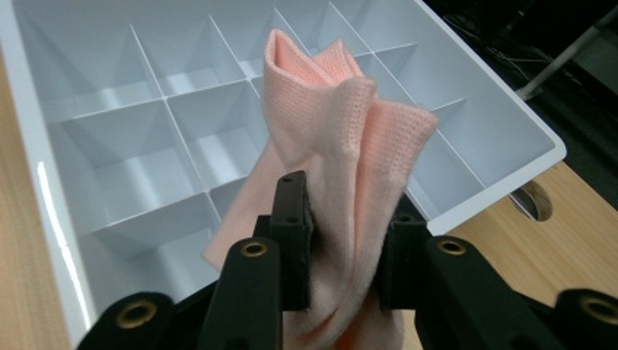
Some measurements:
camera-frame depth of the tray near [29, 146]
approx. 5.5 inches
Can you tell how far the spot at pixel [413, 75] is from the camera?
approx. 12.2 inches
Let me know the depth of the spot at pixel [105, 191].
approx. 8.5 inches
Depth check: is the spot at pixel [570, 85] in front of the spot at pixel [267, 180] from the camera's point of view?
nope
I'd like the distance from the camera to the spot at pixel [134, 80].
approx. 10.3 inches
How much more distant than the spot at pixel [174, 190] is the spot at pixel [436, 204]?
approx. 1.6 inches
